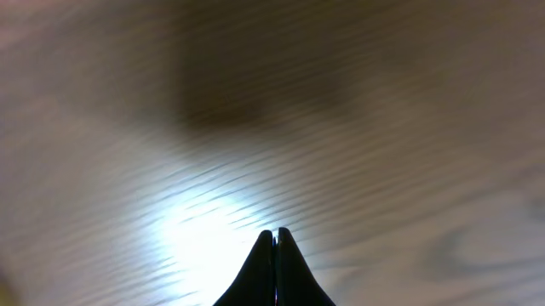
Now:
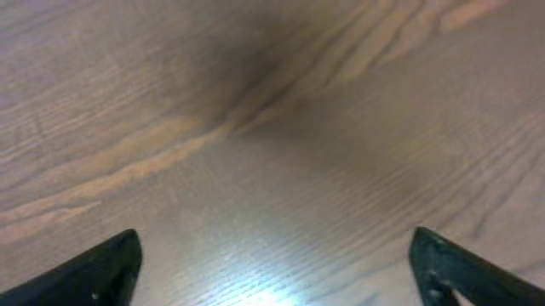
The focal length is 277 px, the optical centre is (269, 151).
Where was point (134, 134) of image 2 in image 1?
out of view
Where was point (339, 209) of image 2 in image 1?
[463, 110]
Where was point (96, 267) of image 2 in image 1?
on the gripper
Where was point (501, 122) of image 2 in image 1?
out of view
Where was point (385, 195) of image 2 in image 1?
[526, 98]
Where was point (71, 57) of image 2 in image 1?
out of view
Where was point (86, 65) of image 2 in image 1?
out of view
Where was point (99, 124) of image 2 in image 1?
out of view
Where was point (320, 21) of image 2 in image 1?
out of view
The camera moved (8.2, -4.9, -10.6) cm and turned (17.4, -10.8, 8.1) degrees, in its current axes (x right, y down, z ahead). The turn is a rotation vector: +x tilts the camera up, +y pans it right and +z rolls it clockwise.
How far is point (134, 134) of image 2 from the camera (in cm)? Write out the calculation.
Same point in image 1: out of view, so can't triangulate
Depth: about 26.4 cm
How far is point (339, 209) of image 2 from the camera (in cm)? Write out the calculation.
Same point in image 1: (463, 110)
Lens distortion: small
Without the rotation = (463, 110) rotated by (-17.4, 10.8, -8.1) degrees = (546, 160)
Parallax in x = 546 - 339 = 207 px
Pixels from centre = 546 - 269 = 277 px
Depth = (focal length * move right - pixels from centre * move ahead) / parallax = (277 * 8.2 - 277 * (-10.6)) / 207 = (2271.4 - (-2936.2)) / 207 = 5207.6 / 207 = 25.2 cm
